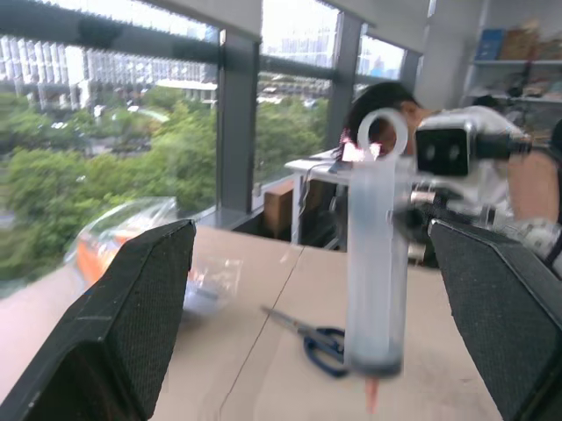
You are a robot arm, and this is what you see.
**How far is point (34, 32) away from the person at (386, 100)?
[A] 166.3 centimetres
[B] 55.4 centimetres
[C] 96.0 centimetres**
C

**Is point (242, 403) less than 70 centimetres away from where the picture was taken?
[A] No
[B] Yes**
B

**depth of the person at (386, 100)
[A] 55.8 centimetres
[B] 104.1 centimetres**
B

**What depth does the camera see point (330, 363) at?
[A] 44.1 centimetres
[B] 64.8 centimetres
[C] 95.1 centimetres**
A

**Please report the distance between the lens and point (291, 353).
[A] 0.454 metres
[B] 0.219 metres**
A

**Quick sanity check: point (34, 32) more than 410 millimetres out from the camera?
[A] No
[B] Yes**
B

